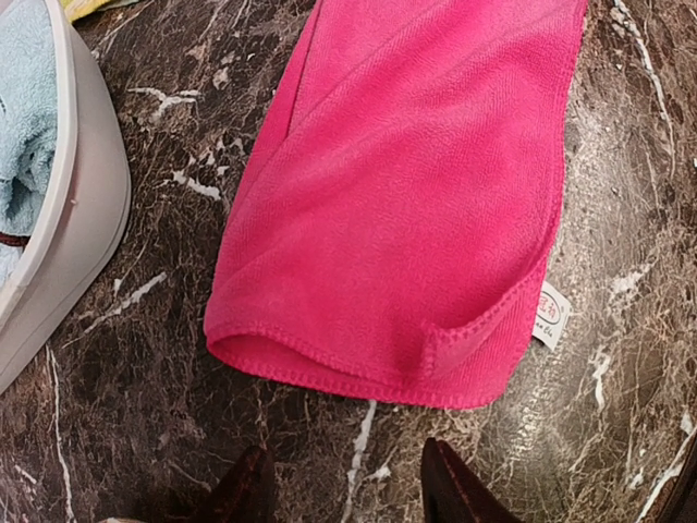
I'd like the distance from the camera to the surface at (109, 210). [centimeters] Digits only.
17.5
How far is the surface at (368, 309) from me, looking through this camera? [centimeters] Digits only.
15.7
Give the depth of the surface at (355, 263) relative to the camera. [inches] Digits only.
6.3
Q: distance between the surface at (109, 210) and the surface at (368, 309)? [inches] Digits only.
5.8
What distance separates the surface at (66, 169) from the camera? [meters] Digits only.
0.127
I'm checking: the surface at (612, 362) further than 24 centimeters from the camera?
No.
